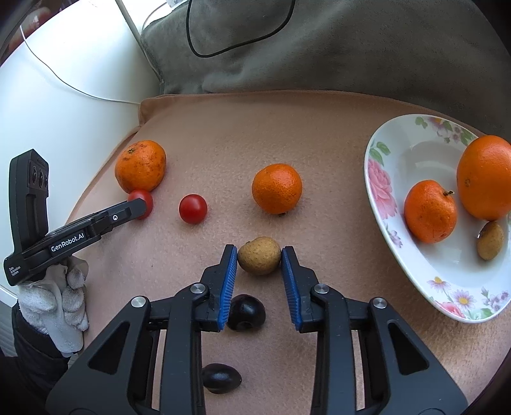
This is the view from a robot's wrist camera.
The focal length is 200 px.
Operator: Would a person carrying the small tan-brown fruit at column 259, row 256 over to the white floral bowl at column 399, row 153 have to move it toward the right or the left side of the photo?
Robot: right
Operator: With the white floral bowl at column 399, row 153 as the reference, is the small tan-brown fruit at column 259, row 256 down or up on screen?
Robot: down
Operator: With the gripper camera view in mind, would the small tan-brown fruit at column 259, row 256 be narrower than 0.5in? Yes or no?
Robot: No.
